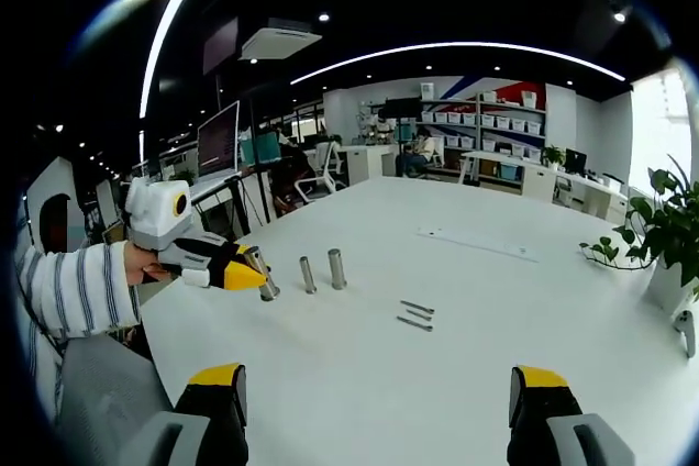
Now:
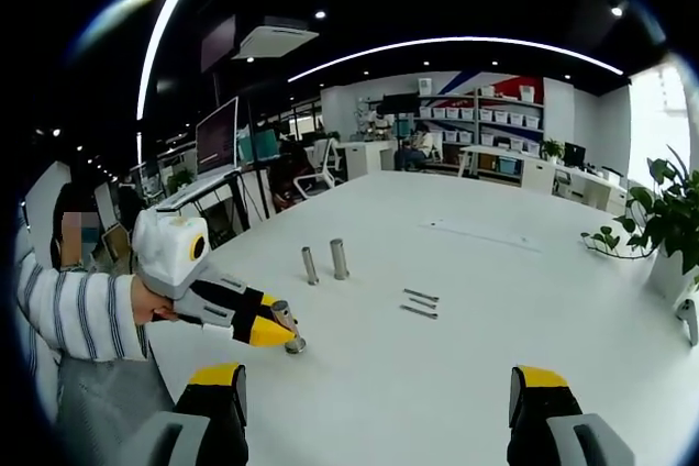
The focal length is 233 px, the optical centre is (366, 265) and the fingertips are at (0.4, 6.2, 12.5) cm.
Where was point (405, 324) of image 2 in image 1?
[402, 335]
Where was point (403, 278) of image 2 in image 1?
[401, 287]
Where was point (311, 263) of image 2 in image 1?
[309, 272]
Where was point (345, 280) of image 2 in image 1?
[343, 290]
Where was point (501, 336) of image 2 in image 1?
[496, 347]
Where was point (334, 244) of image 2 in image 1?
[332, 254]
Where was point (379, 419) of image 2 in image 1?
[375, 425]
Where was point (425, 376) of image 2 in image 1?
[420, 387]
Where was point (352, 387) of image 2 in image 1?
[349, 394]
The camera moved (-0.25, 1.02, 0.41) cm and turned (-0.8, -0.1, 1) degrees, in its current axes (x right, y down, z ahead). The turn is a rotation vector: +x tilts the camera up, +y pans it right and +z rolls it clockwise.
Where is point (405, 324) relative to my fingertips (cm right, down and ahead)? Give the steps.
Match in image 1: (402, 335)
Lens distortion: small
With the camera's turn undone = (402, 335) rotated by (0.8, 0.1, -1) degrees = (403, 331)
Shift in y = 331 - 324 = 7 px, too small to triangulate
Depth ≈ 28.3 cm
Right of the camera ≈ 4.9 cm
Down from the camera ≈ 7.3 cm
From the fingertips = (right, down, depth) - fingertips = (4.9, 7.3, 28.3) - (0.4, 6.2, 12.5) = (4.5, 1.1, 15.8) cm
Between the fingers? no
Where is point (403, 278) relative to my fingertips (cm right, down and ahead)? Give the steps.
Match in image 1: (401, 287)
Lens distortion: small
With the camera's turn undone = (401, 287) rotated by (0.8, 0.1, -1) degrees = (402, 283)
Shift in y = 283 - 278 = 5 px, too small to triangulate
Depth ≈ 36.3 cm
Right of the camera = (x - centre x) * depth / focal length = (403 - 366) * 36.3 / 233 = 5.8 cm
Down from the camera = (y - centre y) * depth / focal length = (278 - 265) * 36.3 / 233 = 2.0 cm
From the fingertips = (right, down, depth) - fingertips = (5.8, 2.0, 36.3) - (0.4, 6.2, 12.5) = (5.4, -4.2, 23.8) cm
Between the fingers? no
